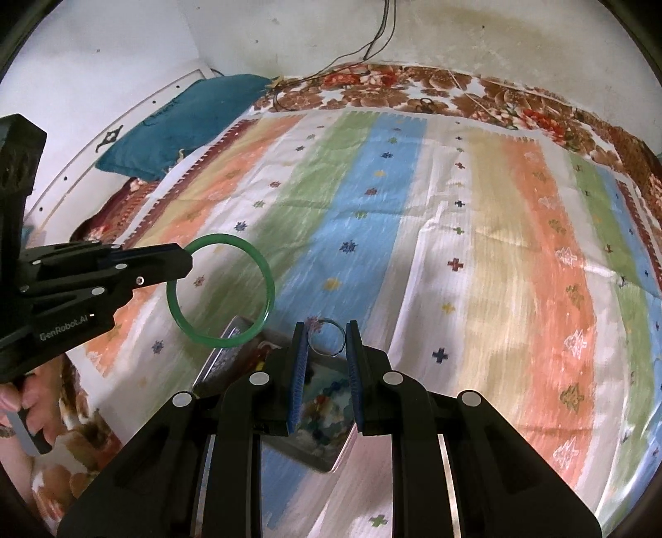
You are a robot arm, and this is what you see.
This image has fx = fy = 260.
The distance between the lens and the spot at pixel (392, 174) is 41 centimeters.
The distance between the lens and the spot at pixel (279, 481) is 18 centimeters.
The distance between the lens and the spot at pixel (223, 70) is 86 centimeters.
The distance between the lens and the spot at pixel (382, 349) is 25 centimeters.
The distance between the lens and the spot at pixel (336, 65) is 73 centimeters.
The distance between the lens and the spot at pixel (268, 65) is 80 centimeters.
